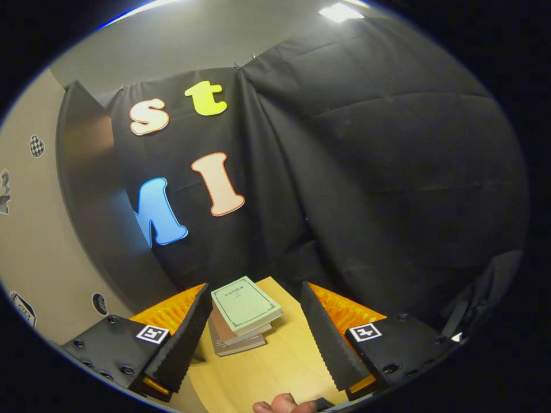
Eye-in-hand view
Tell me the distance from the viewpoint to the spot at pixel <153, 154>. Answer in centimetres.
60.2 centimetres.

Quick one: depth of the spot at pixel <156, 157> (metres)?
0.612 metres.

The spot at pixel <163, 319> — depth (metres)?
0.075 metres.

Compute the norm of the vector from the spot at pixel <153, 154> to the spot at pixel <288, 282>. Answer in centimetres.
94.6 centimetres.

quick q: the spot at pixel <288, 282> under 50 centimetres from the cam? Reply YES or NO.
NO.

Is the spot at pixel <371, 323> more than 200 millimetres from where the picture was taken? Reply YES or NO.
NO.

